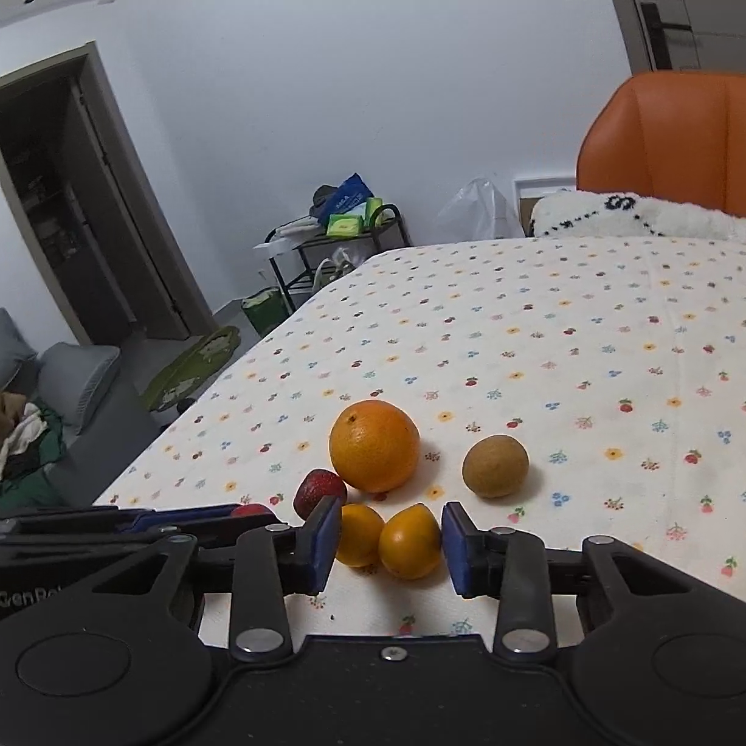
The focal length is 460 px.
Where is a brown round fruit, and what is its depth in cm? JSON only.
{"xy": [495, 466], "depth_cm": 17.5}
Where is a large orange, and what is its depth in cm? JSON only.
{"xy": [374, 447], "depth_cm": 19.1}
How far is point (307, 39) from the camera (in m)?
1.372
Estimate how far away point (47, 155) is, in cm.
226.4
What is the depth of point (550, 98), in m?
1.202
